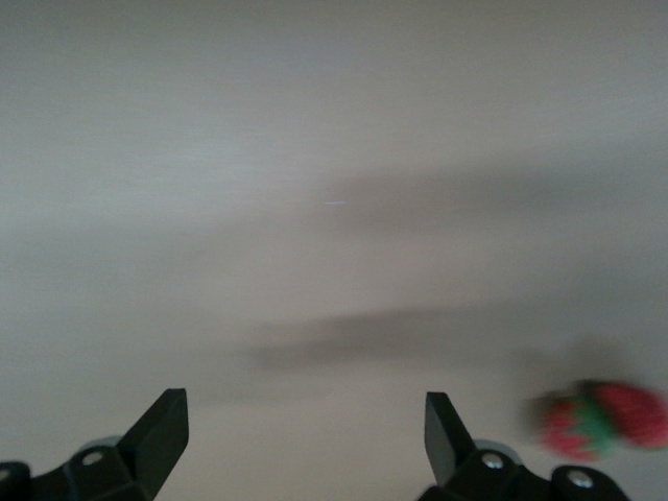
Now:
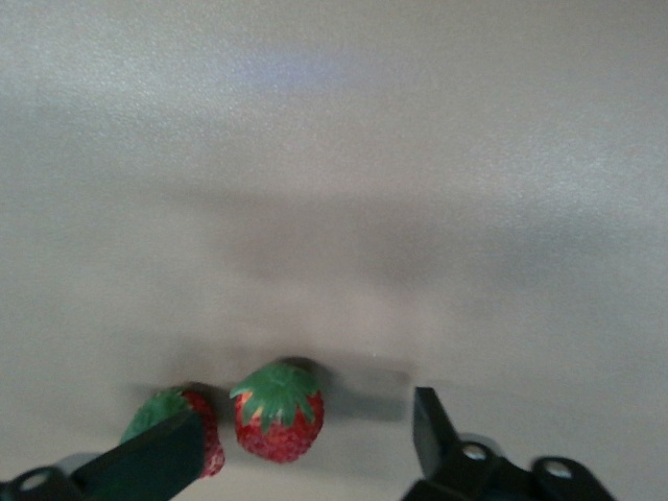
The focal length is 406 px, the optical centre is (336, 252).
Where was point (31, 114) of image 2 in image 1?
[445, 209]
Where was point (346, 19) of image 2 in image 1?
[629, 81]
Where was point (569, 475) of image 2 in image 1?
on the gripper
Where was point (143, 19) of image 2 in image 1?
[503, 130]
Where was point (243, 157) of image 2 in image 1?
[581, 187]
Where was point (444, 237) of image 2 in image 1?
out of view
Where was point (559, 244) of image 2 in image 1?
out of view
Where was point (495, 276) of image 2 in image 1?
out of view
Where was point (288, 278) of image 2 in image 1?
[628, 253]
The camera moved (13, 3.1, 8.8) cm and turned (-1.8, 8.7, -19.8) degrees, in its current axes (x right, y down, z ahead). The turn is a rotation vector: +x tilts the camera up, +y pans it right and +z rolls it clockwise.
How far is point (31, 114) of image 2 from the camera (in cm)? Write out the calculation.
Match in image 1: (445, 209)
Lens distortion: small
Without the rotation = (445, 209) rotated by (1.8, -8.7, 19.8) degrees = (392, 226)
Disparity in x = 392 − 31 = 361 px
Pixels from centre = 392 − 336 = 56 px
Depth = (focal length × move right − pixels from centre × move ahead) / disparity = (406 × 13 − 56 × 8.8) / 361 = (5278 − 492.8) / 361 = 4785.2 / 361 = 13.3 cm
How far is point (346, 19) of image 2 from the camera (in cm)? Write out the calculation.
Match in image 1: (629, 81)
Lens distortion: small
Without the rotation = (629, 81) rotated by (1.8, -8.7, 19.8) degrees = (584, 174)
Disparity in x = 584 − 346 = 238 px
Pixels from centre = 584 − 336 = 248 px
Depth = (focal length × move right − pixels from centre × move ahead) / disparity = (406 × 13 − 248 × 8.8) / 238 = (5278 − 2182.4) / 238 = 3095.6 / 238 = 13.0 cm
